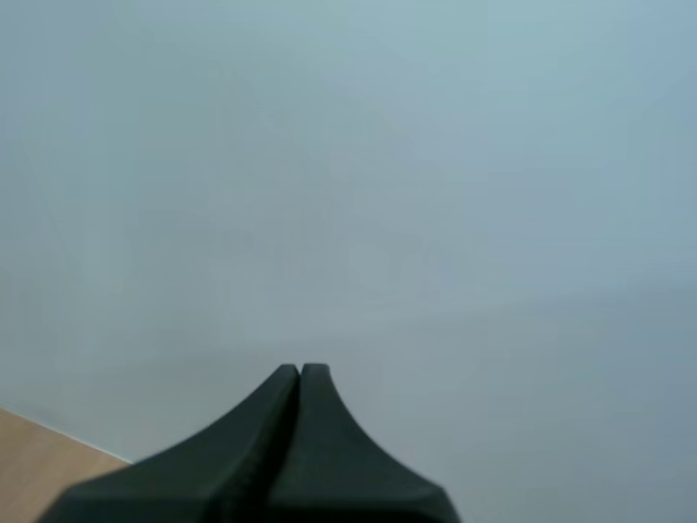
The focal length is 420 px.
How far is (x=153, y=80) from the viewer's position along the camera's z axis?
0.245 metres

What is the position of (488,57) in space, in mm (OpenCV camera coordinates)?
(67, -102, 206)

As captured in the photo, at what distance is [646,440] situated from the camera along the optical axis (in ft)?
0.942

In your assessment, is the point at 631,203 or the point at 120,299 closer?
the point at 631,203

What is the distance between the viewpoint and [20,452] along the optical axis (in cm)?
43.5

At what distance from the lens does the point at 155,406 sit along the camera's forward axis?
15.50 inches

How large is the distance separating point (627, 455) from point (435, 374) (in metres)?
0.148

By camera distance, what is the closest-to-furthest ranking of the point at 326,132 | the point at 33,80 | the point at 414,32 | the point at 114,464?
the point at 414,32 → the point at 326,132 → the point at 33,80 → the point at 114,464

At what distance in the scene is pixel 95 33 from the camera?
24.0 cm

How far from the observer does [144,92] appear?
0.249 m

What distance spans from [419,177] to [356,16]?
3.45 inches

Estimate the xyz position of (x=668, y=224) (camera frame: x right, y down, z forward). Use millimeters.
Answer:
(170, -22, 224)

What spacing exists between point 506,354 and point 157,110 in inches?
10.63

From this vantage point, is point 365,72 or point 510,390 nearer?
point 365,72

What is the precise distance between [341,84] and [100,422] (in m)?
0.413

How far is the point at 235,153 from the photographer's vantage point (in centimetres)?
25.4

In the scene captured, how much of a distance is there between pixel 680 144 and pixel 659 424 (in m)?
0.186

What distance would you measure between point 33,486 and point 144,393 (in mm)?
163

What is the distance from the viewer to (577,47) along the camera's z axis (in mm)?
197

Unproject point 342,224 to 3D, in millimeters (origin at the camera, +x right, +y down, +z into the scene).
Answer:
(-5, -25, 264)

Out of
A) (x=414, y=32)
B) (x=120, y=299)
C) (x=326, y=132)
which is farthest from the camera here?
(x=120, y=299)

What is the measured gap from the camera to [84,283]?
13.31 inches

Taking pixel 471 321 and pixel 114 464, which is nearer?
pixel 471 321
